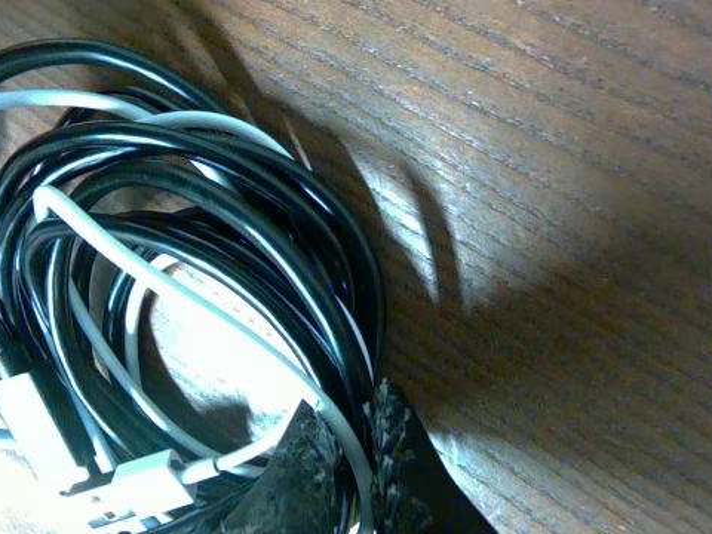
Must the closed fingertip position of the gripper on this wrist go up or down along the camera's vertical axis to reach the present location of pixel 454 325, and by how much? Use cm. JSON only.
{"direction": "up", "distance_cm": 2.3}

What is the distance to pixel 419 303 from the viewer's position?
0.09 meters

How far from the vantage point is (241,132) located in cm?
8.9

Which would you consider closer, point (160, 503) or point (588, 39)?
point (588, 39)

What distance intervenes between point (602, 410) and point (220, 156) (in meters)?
0.08

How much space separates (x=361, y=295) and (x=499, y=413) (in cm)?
3.5

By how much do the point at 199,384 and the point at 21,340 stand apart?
1.63 inches

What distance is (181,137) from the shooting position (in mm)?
84

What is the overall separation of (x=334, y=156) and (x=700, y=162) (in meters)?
0.06

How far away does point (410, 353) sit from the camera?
0.10 m

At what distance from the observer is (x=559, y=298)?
84mm

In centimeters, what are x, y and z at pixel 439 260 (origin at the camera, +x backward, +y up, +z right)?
(-9.0, 0.1, 1.6)

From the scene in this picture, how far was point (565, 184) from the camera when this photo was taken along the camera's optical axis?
80mm

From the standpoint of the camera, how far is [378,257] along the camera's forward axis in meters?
0.09

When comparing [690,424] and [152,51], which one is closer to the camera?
[690,424]

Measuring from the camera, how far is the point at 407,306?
9.4 centimetres

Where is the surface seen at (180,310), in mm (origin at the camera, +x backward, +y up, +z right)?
(-115, -11, -42)

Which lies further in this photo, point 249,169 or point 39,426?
point 39,426

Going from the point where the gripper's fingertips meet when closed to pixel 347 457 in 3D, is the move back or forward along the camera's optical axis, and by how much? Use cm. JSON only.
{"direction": "back", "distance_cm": 2.2}

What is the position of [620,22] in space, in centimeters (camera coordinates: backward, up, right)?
(-7.3, 3.7, 4.0)

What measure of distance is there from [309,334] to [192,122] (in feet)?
0.15

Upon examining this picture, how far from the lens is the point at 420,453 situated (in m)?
0.07

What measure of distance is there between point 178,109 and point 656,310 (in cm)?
9.5

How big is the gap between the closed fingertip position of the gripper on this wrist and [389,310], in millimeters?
27

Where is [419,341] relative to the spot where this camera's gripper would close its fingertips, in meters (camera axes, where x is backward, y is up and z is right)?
(0.000, 0.020, 0.015)
